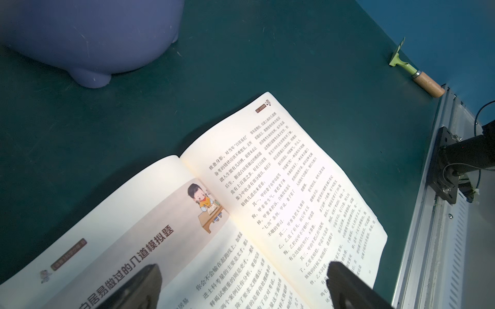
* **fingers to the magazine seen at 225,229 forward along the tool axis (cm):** 5
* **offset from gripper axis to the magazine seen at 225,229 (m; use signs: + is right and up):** [-0.02, -0.04]
